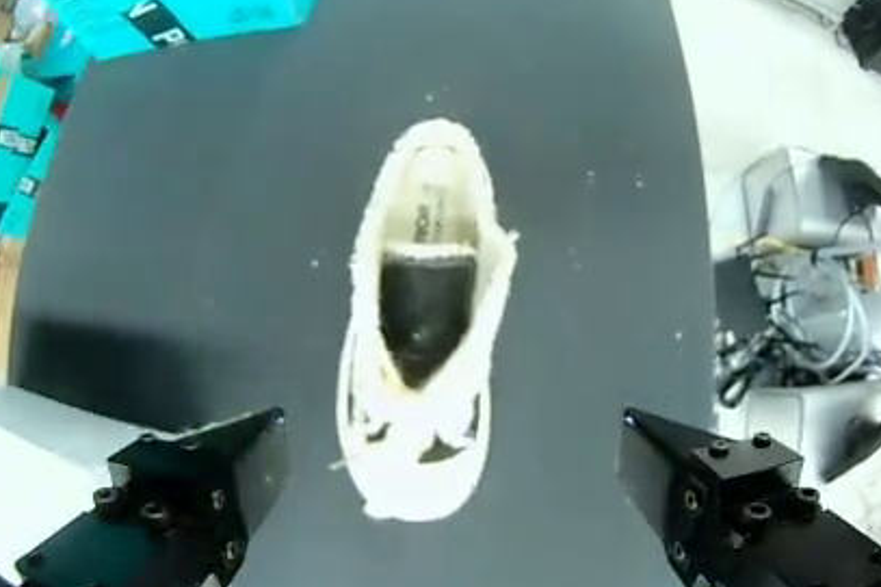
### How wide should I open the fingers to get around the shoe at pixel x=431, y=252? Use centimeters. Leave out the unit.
8

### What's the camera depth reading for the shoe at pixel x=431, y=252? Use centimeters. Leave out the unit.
25

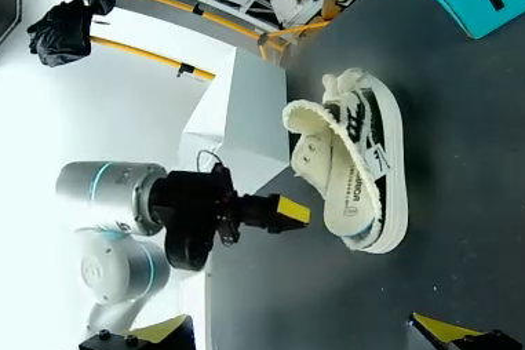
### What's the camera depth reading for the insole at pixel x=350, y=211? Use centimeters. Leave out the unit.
32

